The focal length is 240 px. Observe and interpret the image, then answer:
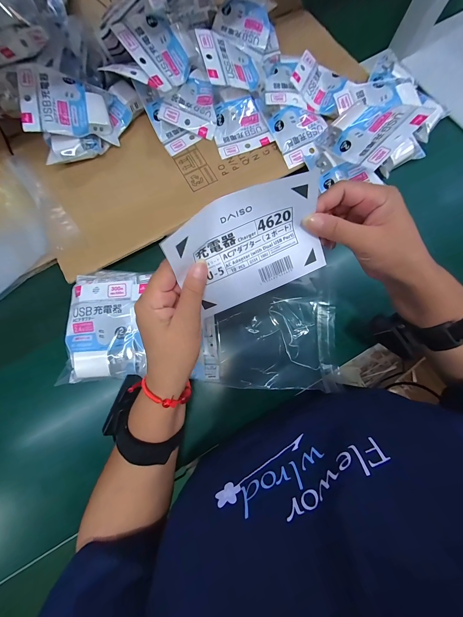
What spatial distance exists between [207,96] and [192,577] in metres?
0.59

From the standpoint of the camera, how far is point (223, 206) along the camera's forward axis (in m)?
0.21

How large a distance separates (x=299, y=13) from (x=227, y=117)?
32.1 centimetres

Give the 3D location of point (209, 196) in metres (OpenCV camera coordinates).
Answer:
(-0.036, -0.183, 0.397)

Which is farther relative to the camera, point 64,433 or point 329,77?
point 64,433

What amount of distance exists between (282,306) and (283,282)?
12.9 centimetres

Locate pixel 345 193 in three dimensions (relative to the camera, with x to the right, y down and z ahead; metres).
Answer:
(0.105, -0.105, 0.222)

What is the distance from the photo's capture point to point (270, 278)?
25.0cm

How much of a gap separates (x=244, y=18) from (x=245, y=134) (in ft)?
0.65

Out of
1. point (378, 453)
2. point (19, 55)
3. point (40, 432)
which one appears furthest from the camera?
point (40, 432)

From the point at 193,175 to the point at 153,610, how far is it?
0.49 metres

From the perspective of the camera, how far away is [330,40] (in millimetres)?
471

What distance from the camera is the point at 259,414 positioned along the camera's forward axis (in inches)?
12.99

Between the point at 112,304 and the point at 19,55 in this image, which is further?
the point at 19,55

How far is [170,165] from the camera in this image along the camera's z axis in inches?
16.27

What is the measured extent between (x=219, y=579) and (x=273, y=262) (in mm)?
246

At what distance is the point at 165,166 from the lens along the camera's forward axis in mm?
414

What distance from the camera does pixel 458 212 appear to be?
1.552ft

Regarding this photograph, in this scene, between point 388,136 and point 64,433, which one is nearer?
point 388,136

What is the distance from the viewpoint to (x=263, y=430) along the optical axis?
0.32 meters

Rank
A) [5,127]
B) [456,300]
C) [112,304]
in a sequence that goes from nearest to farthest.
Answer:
[456,300] → [112,304] → [5,127]

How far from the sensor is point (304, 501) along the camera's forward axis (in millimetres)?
191

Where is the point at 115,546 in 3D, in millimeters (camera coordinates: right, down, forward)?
(-105, 216, 220)
